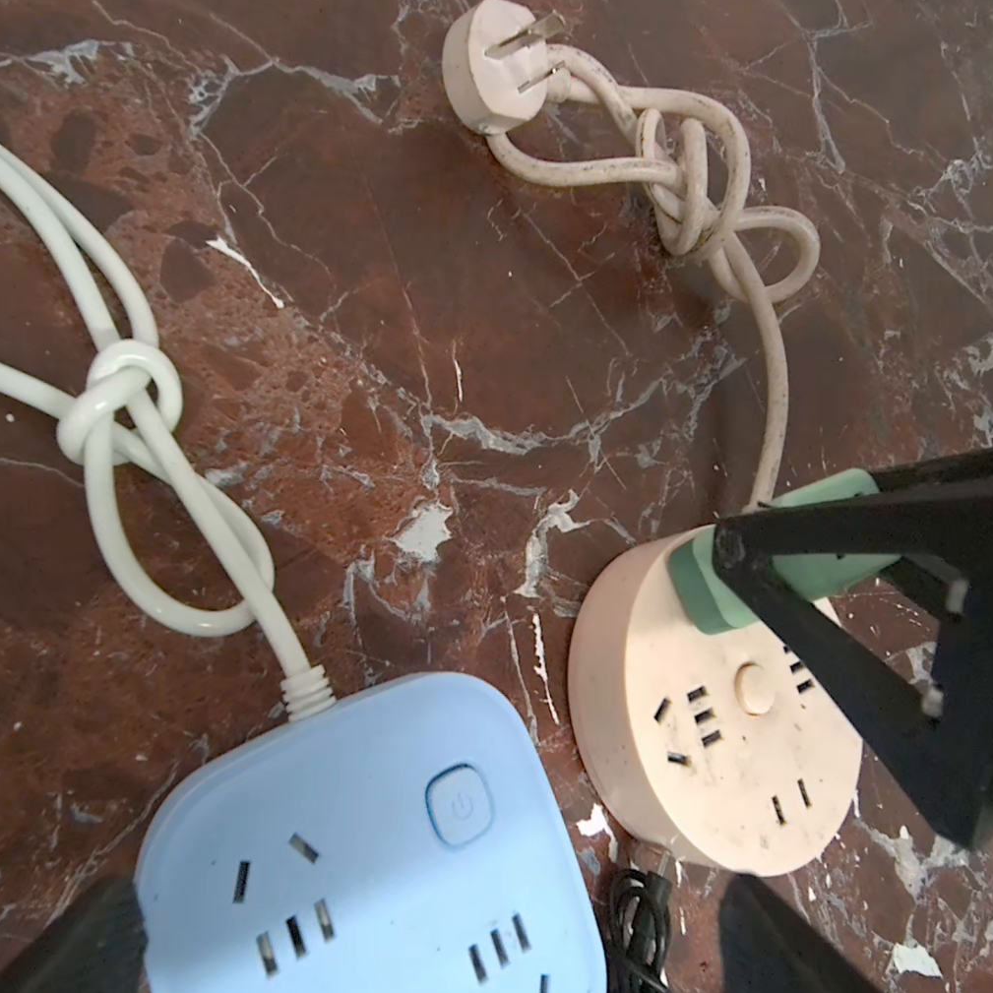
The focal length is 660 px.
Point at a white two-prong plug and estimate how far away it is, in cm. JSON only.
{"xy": [499, 66], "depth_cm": 22.2}
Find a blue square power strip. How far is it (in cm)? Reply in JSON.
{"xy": [381, 968], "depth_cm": 14.4}
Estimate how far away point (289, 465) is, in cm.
19.3
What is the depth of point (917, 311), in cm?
35.3
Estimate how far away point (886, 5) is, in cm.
41.6
